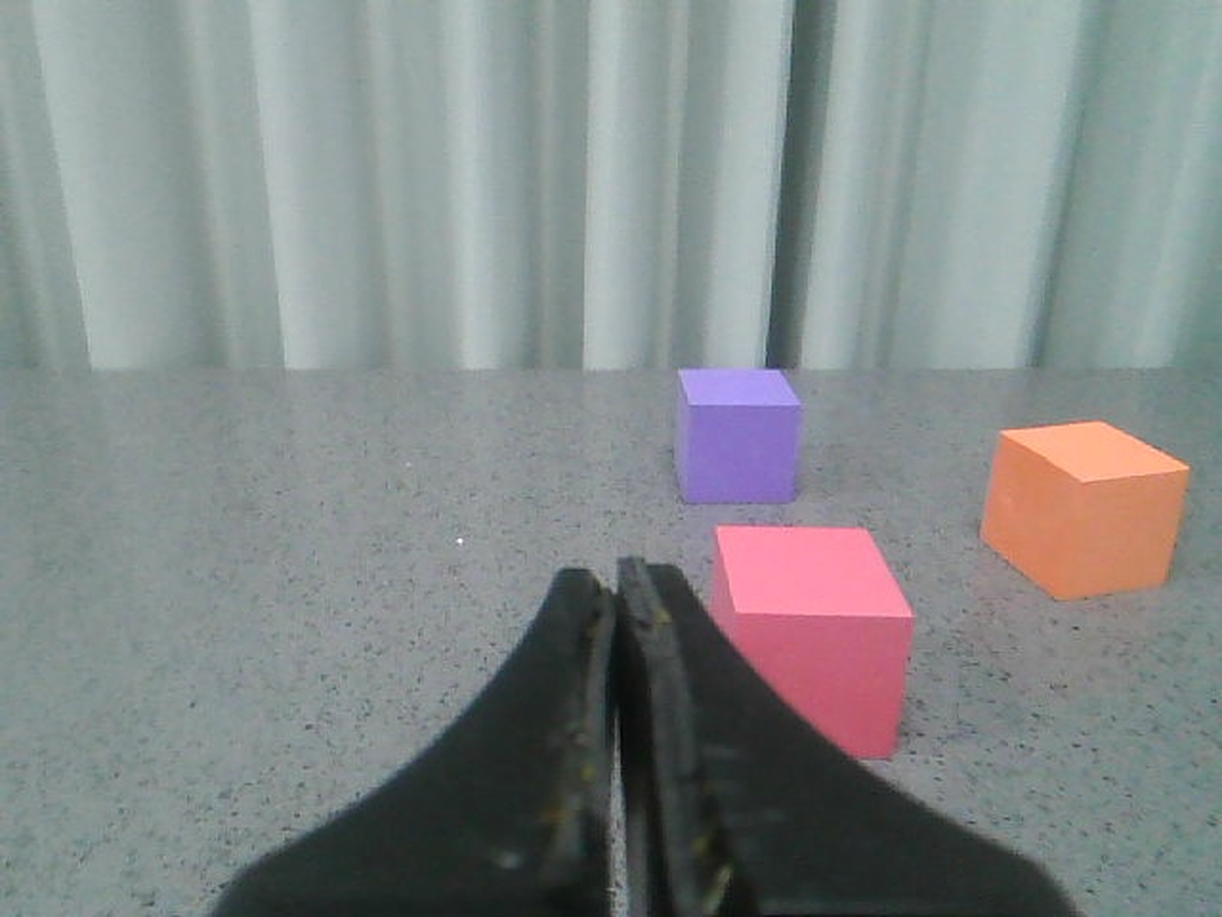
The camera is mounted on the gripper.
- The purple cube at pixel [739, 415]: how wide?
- 6.6 cm.
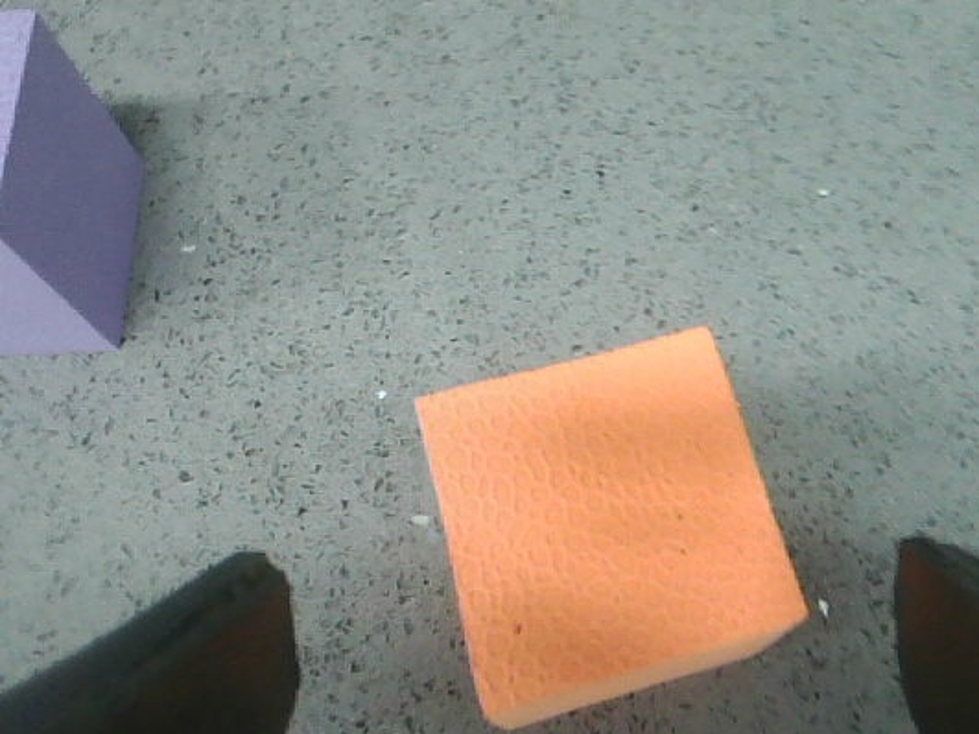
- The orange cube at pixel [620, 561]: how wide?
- 5.7 cm.
